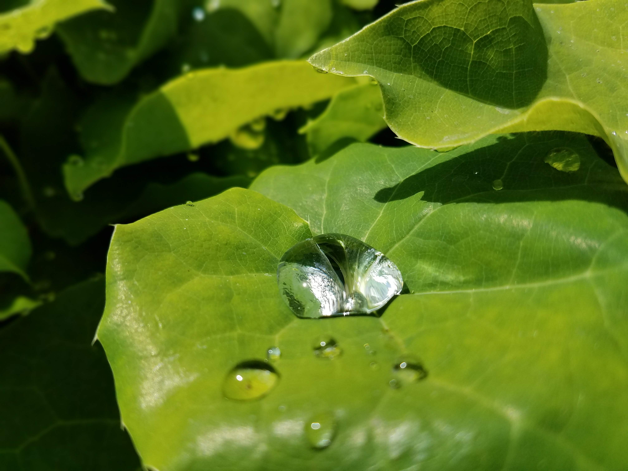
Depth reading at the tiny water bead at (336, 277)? 6 centimetres.
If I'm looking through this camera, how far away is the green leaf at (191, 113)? 7 centimetres.
